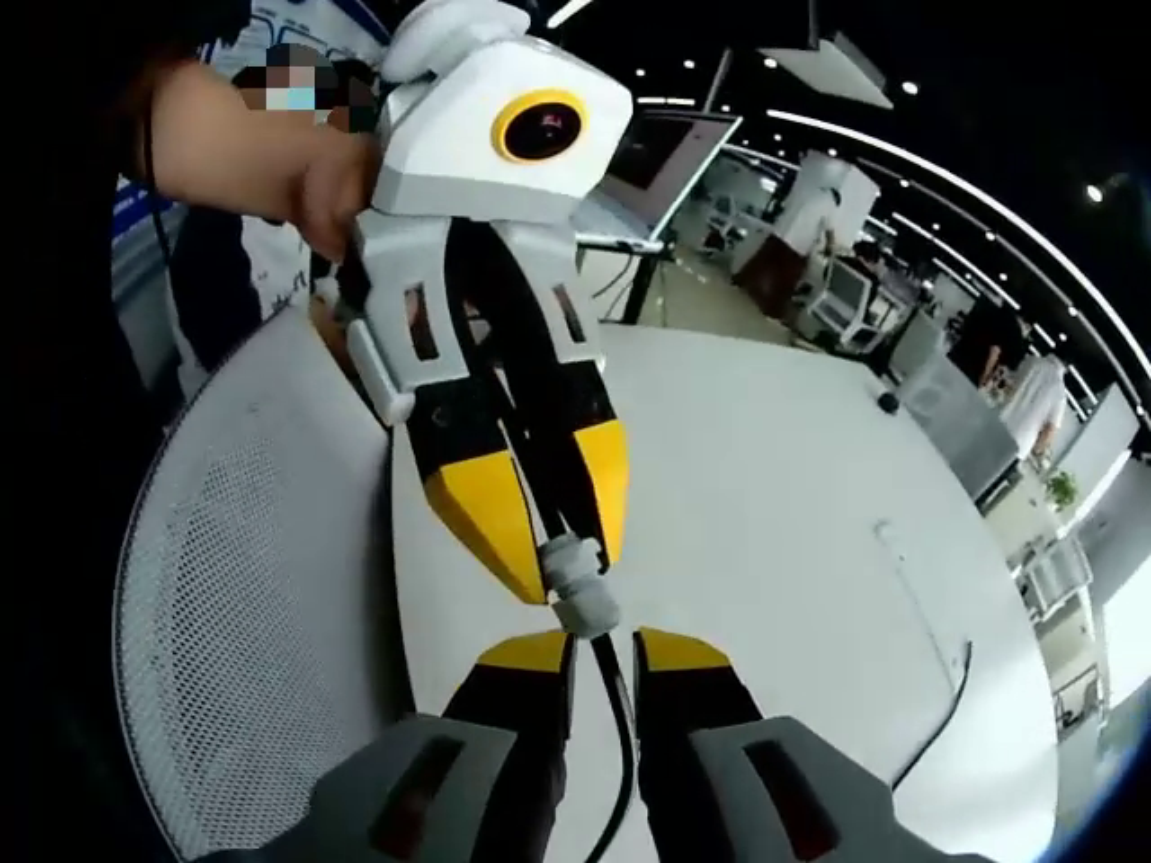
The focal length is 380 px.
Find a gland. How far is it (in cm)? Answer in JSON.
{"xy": [579, 578], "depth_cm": 11.0}
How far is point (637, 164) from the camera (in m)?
0.53
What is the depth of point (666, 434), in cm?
43.7
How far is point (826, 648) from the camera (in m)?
0.28
